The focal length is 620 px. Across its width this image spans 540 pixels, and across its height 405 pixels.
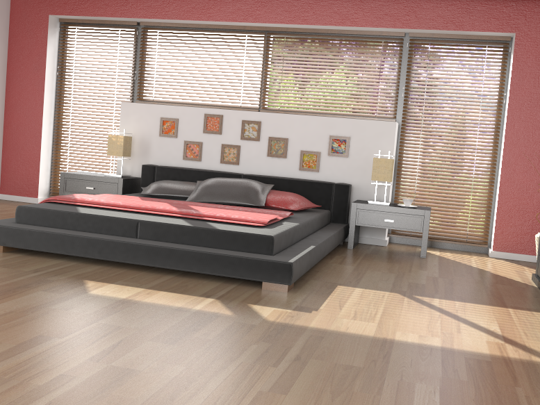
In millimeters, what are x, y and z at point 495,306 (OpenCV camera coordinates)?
(1388, 641, 3756)

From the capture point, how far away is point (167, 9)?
6.48m

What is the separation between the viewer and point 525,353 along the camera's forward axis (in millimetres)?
2849

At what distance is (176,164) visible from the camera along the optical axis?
254 inches

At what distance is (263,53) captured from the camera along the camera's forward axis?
21.1 feet

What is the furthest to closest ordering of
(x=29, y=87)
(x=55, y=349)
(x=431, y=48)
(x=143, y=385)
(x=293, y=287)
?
(x=29, y=87)
(x=431, y=48)
(x=293, y=287)
(x=55, y=349)
(x=143, y=385)

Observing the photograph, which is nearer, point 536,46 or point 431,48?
point 536,46

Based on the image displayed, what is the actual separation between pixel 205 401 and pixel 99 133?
541cm

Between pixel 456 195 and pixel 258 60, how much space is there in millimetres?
2462

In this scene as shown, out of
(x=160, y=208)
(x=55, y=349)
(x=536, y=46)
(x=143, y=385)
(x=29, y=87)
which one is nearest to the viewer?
(x=143, y=385)

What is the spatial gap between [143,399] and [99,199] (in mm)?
2810

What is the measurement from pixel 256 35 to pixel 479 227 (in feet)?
9.85

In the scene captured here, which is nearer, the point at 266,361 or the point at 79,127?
the point at 266,361

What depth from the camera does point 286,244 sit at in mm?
4177

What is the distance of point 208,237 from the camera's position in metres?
3.95

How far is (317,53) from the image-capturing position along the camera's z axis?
626 centimetres

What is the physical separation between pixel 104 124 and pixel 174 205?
2712 millimetres

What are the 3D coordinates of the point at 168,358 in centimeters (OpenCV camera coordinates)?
(-40, 61, 245)

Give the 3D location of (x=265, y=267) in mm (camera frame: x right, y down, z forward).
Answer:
(-24, 386, 3695)

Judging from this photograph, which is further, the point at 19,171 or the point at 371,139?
the point at 19,171

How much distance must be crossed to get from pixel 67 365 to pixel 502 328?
221 cm

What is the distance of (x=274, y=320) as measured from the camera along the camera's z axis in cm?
308

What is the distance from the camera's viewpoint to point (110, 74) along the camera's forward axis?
6899mm
